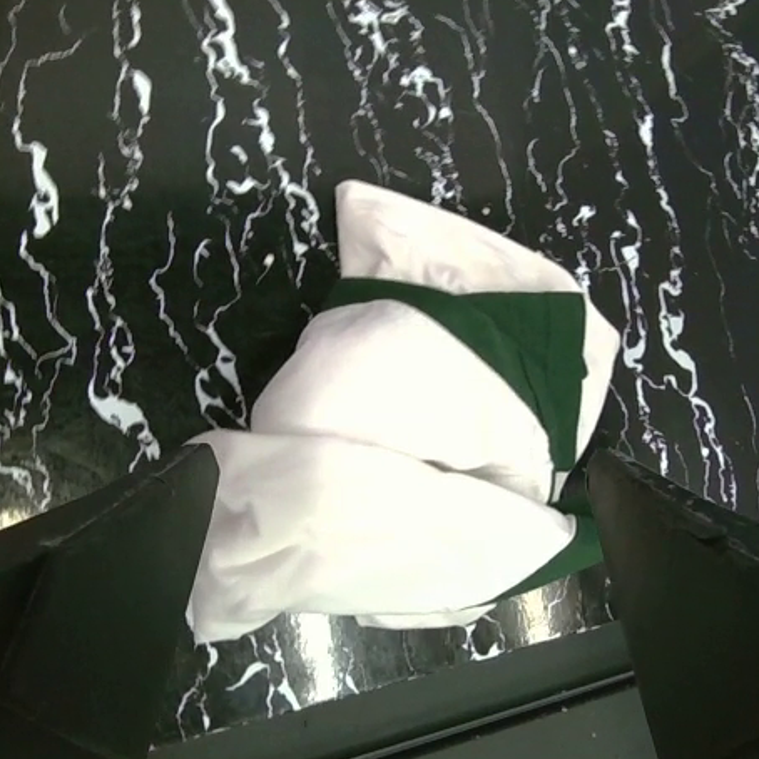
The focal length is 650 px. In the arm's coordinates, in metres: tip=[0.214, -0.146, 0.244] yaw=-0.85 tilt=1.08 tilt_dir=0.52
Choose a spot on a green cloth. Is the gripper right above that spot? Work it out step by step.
Green cloth: pixel (529, 336)
Going straight down, the gripper lands at: (290, 485)
Error right in the image ≈ 0.151 m
Error up in the image ≈ 0.093 m
Image right, in the arm's axes = (cos(yaw), sin(yaw)) = (cos(-0.85), sin(-0.85)) = (0.660, -0.751)
Image up, in the arm's axes = (-sin(yaw), cos(yaw)) = (0.751, 0.660)
Move = error right × image right + error up × image up = 0.151 × (0.660, -0.751) + 0.093 × (0.751, 0.660) = (0.170, -0.052) m
Goal = tip + move = (0.214, -0.146) + (0.170, -0.052) = (0.384, -0.198) m
Length of the move = √(0.170² + (-0.052)²) = 0.178 m
Lined up (within 0.02 m)? 0.178 ≥ 0.02, so no
